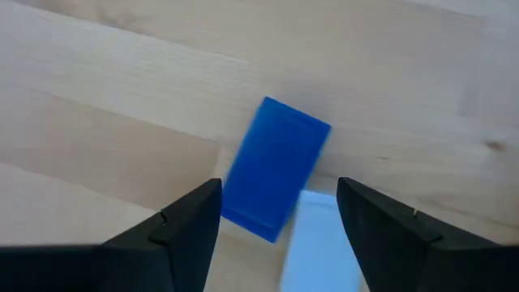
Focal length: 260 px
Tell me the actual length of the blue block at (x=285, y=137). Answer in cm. 6.0
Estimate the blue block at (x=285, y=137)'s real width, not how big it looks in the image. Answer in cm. 3.4
